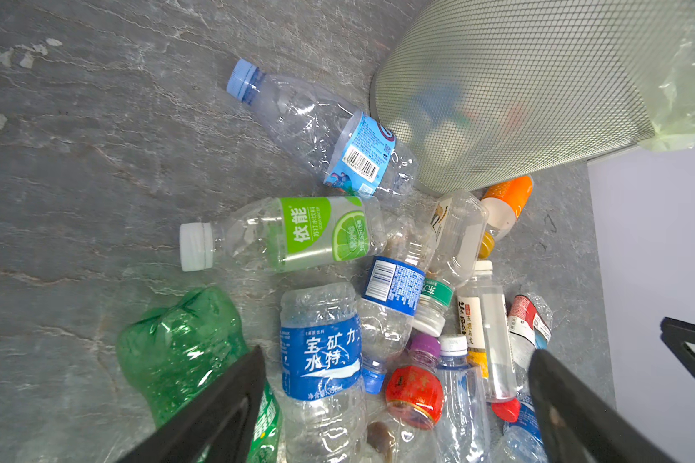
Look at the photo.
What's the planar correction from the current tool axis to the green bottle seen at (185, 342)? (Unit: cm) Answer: left 12.0 / down 5.3
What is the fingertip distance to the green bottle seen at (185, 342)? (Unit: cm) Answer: 14.2
